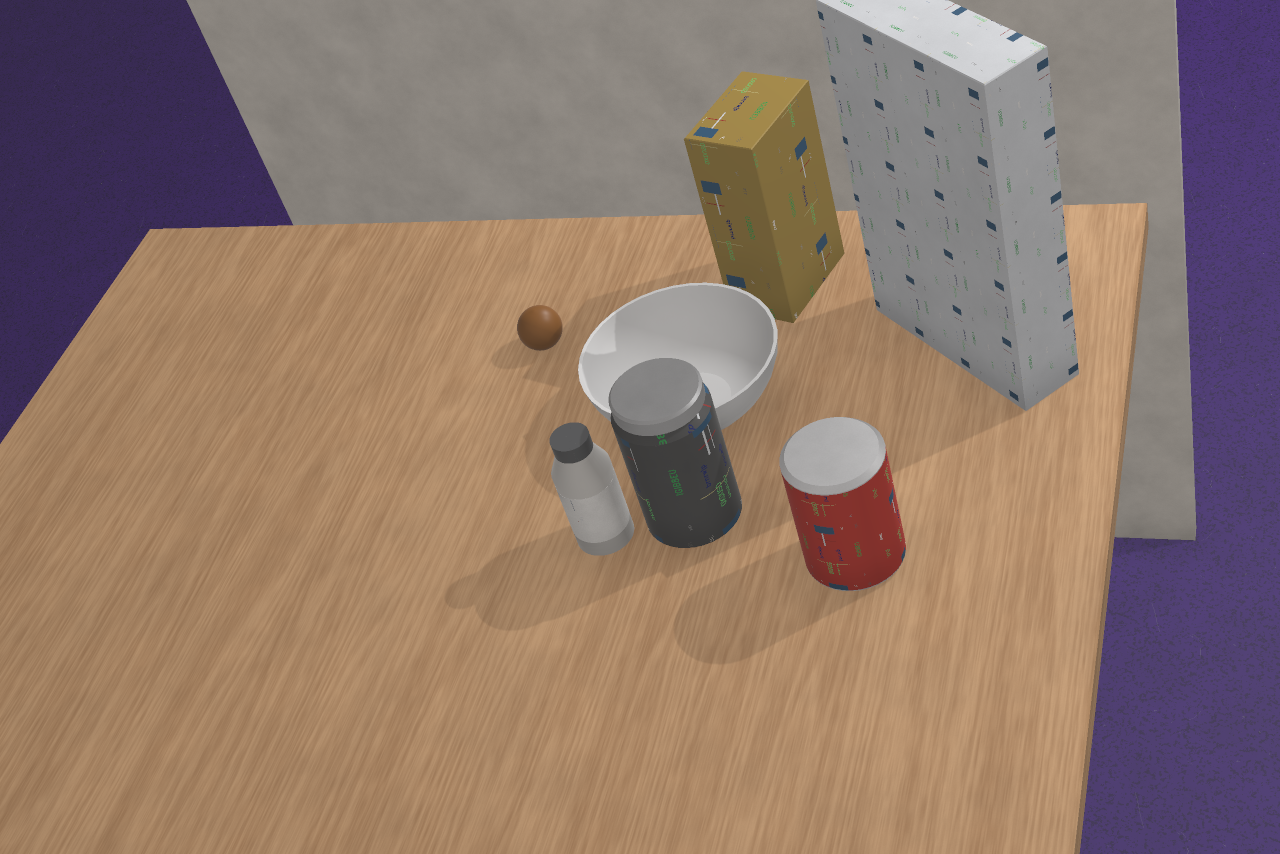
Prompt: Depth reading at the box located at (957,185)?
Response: Its depth is about 1.24 m.

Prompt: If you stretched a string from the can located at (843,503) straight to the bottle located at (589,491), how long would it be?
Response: It's about 0.20 m.

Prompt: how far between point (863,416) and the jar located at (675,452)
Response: 0.20 m or so.

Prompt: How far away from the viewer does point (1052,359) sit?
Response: Point (1052,359) sits about 1.32 m away.

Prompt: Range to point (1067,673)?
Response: It's 1.16 m away.

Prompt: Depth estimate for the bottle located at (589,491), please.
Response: 1.29 m or so.

